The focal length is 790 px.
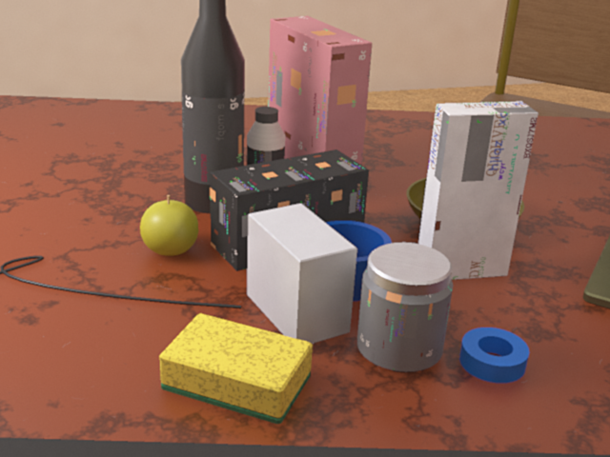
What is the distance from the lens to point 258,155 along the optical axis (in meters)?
1.007

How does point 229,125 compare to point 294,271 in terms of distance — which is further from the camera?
point 229,125

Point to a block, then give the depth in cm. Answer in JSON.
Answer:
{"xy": [300, 273], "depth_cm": 70.3}

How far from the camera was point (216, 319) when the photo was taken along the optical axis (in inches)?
28.08

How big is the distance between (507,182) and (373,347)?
0.244 meters

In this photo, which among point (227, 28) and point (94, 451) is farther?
point (227, 28)

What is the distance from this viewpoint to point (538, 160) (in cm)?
119.8

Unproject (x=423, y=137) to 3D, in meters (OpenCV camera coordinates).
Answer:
(0.190, -0.146, 1.264)

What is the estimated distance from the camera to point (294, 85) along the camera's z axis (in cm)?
102.1

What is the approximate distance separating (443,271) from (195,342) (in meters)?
0.224

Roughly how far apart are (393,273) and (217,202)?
0.866 ft

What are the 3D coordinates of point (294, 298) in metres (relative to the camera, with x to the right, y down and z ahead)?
(-0.009, 0.064, 0.720)

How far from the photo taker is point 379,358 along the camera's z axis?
27.94 inches

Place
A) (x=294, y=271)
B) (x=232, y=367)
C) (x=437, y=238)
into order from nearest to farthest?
(x=232, y=367)
(x=294, y=271)
(x=437, y=238)

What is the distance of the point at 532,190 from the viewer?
1.094 m

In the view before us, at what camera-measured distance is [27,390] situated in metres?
0.669

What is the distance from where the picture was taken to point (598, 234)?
983 millimetres

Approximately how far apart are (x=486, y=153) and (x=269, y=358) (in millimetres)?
316

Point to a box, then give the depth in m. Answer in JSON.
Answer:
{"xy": [280, 187], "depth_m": 0.844}
